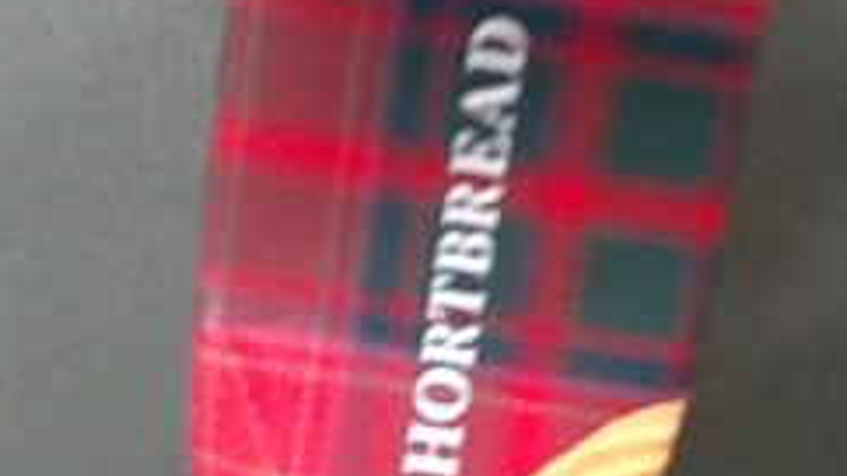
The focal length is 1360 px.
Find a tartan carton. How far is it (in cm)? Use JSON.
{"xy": [498, 323], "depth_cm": 10.3}
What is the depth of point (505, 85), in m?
0.101
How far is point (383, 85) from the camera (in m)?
0.100
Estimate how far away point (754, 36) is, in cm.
10.2
